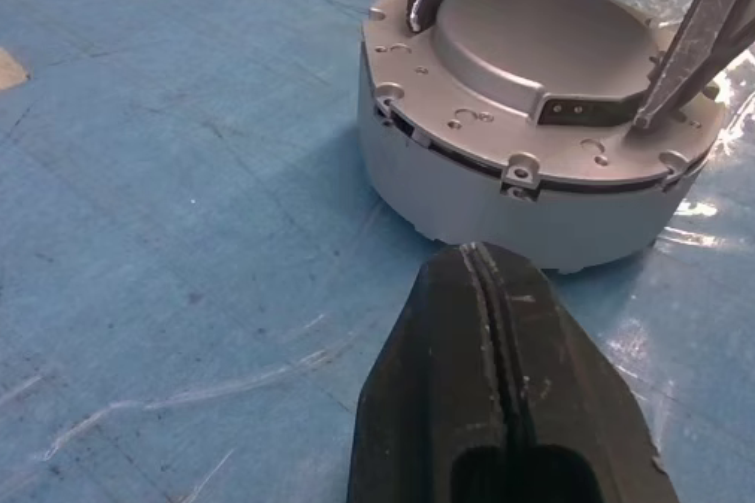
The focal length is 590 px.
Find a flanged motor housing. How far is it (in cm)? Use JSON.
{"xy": [502, 141], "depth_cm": 12.3}
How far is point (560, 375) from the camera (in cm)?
6.5
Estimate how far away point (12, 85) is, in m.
0.179
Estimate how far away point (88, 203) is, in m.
0.146
